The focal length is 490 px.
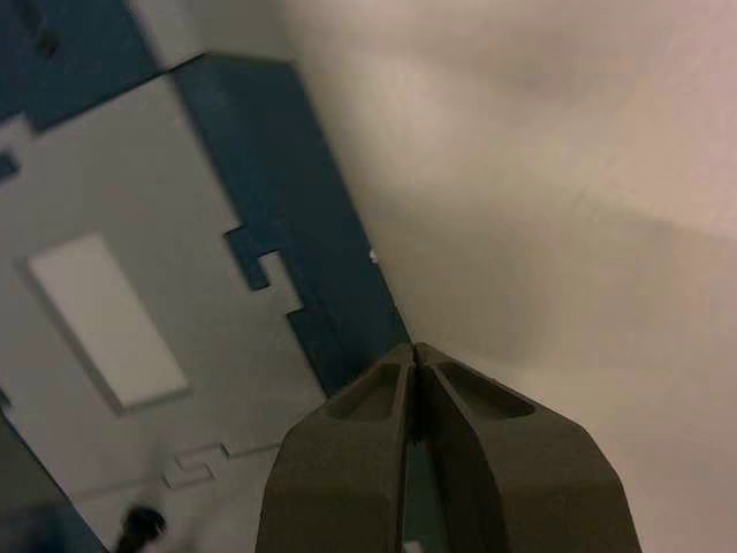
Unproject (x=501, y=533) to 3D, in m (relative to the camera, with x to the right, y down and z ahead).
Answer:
(0.019, 0.037, 0.069)

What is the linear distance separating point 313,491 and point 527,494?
0.100 feet

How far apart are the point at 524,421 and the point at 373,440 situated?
27 mm

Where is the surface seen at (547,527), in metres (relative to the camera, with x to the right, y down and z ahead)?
(0.025, 0.036, 0.068)

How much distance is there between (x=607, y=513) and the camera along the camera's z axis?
0.069 metres

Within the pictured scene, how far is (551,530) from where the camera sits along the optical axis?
6.8cm

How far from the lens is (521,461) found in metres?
0.073

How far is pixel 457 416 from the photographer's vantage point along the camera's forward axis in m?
0.090

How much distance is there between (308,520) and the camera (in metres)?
0.070

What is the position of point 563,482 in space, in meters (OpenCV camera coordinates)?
(0.028, 0.030, 0.070)

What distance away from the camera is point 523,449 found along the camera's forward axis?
0.076m

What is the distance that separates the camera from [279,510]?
70mm

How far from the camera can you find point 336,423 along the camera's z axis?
0.284 feet

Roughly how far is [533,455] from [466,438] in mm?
13

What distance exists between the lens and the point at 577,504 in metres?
0.069
